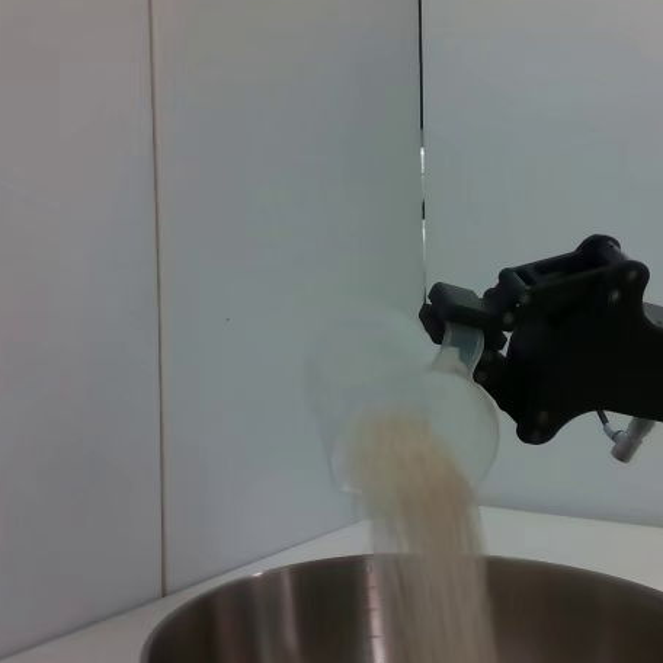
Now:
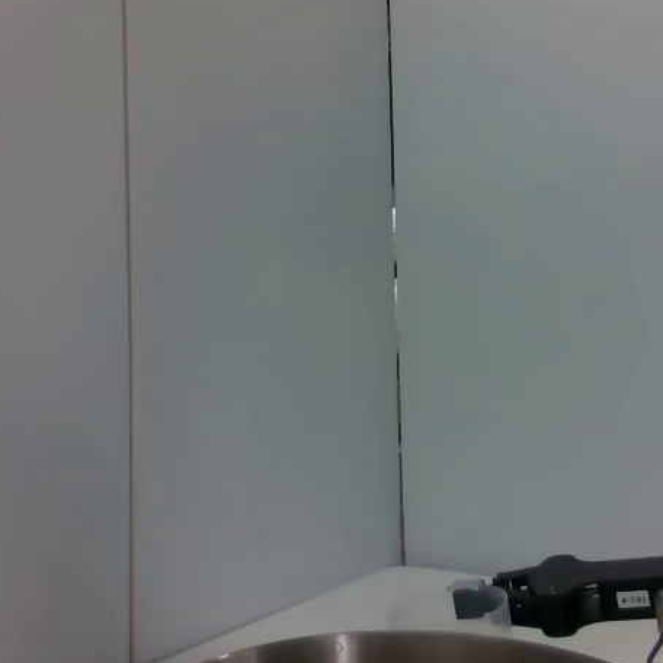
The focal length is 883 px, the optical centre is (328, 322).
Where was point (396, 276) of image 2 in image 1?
[423, 217]
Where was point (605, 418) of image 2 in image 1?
hidden
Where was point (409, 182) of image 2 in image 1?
[438, 116]
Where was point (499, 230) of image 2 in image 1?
[529, 165]
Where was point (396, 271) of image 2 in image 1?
[423, 211]
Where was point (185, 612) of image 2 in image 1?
[216, 541]
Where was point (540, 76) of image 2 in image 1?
[574, 3]
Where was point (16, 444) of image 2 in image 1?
[49, 374]
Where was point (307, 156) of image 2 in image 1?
[334, 89]
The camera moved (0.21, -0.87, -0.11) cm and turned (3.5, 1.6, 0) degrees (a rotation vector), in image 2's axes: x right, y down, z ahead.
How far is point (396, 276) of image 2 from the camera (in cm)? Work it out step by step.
Match in image 1: (423, 217)
Lens distortion: small
Corrected for the turn = (423, 217) rotated by (-3.5, -1.6, 0) degrees = (398, 272)
Shift in y = 272 − 276 = -4 px, too small to triangulate
Estimated depth ≈ 100.8 cm
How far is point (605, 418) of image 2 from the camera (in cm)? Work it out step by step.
Match in image 1: hidden, so can't triangulate
Estimated depth ≈ 86.7 cm
